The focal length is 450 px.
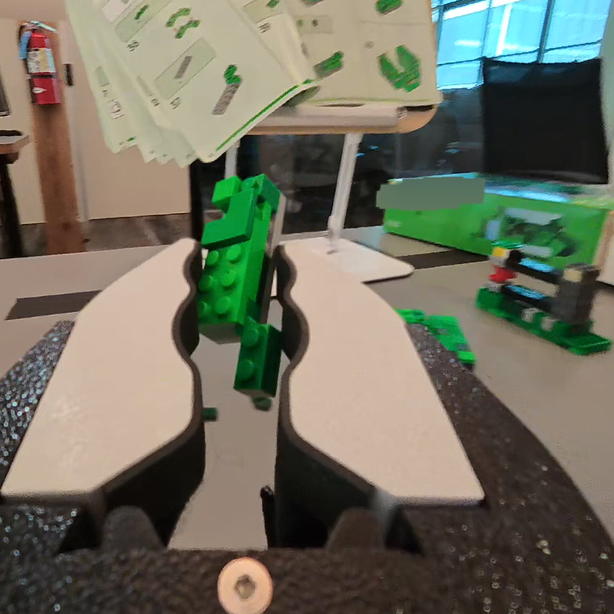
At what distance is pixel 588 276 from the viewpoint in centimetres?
35.9

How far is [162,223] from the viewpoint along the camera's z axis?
349.2 centimetres

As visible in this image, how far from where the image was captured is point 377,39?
0.464 m

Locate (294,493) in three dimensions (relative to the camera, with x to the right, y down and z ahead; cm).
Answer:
(-0.4, 3.1, 7.9)

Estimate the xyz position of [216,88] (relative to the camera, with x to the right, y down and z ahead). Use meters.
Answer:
(-0.078, -0.179, 0.344)

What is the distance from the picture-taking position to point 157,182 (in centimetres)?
367.2

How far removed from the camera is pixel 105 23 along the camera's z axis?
1.130ft

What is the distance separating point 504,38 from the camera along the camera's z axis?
5045 millimetres

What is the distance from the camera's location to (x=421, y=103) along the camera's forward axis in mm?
497

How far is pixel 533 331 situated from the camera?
0.393 meters

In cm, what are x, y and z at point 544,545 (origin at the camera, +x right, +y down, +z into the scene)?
(2.9, 3.0, 6.5)

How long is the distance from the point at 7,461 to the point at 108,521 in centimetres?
2.0

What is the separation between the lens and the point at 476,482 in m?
0.071
